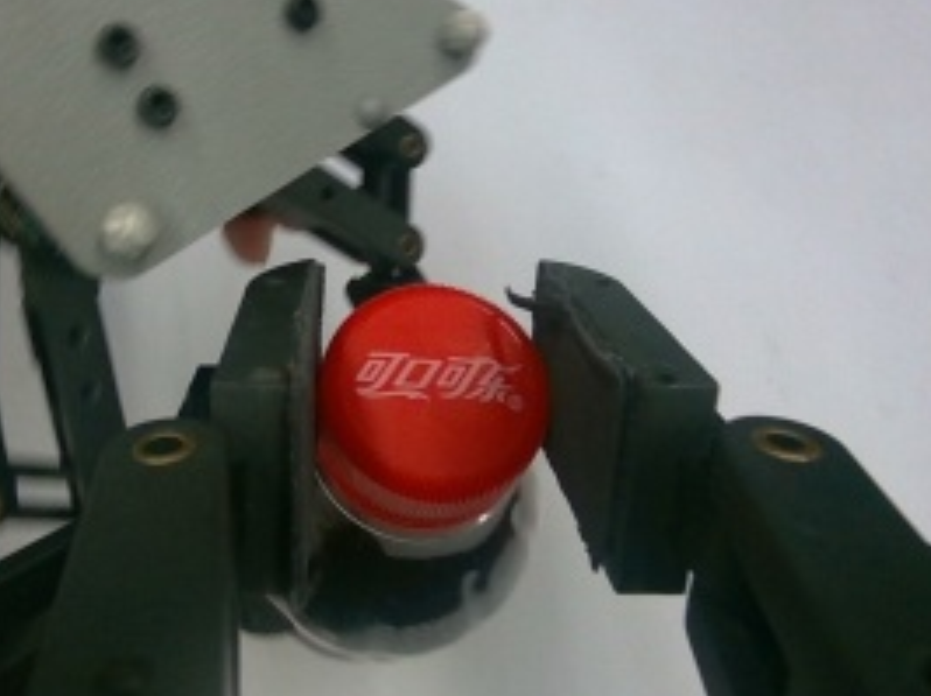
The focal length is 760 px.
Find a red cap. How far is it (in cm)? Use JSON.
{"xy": [428, 386], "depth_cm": 9.6}
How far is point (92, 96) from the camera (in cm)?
6.7
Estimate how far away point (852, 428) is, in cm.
30.5
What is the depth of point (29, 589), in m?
0.08
